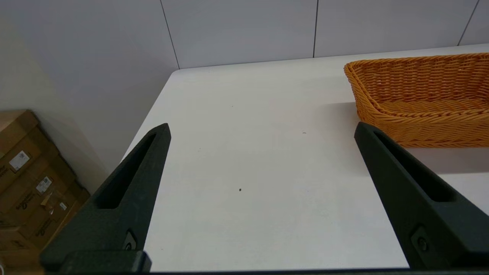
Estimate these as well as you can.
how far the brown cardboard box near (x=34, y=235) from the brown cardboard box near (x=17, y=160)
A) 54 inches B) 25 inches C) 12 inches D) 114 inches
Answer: C
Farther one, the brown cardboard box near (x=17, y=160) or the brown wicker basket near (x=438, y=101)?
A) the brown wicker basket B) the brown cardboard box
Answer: B
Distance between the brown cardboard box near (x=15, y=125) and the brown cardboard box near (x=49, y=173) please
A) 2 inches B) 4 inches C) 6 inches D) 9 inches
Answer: D
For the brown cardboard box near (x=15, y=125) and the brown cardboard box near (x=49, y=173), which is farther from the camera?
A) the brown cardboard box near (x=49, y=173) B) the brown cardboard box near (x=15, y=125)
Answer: A
